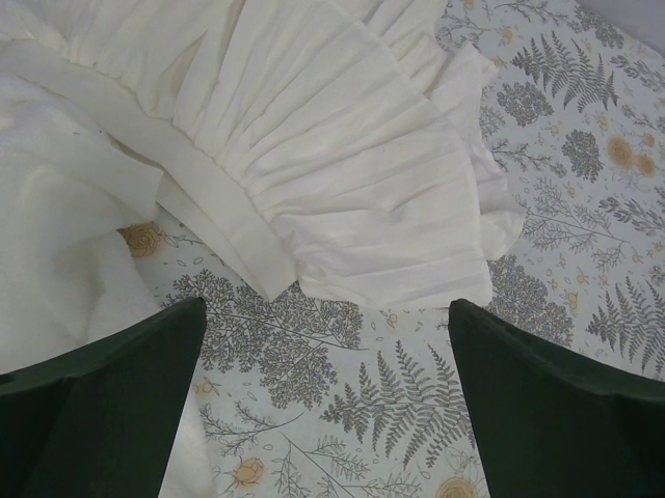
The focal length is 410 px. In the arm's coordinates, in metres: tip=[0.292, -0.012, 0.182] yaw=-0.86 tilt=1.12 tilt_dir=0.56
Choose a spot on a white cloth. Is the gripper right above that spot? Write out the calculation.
White cloth: at (315, 132)
Spot straight below the gripper: (261, 325)
Gap right in the image ≈ 0.033 m
Gap up in the image ≈ 0.150 m
Image right, in the arm's axes = (cos(yaw), sin(yaw)) = (cos(-0.86), sin(-0.86)) = (0.652, -0.758)
Image up, in the arm's axes = (-sin(yaw), cos(yaw)) = (0.758, 0.652)
Move = gap right × image right + gap up × image up = 0.033 × (0.652, -0.758) + 0.150 × (0.758, 0.652) = (0.135, 0.073) m
New position = tip + move = (0.292, -0.012) + (0.135, 0.073) = (0.427, 0.061) m
Distance to move = √(0.135² + 0.073²) = 0.153 m
Lined up (within 0.02 m)? 0.153 ≥ 0.02, so no
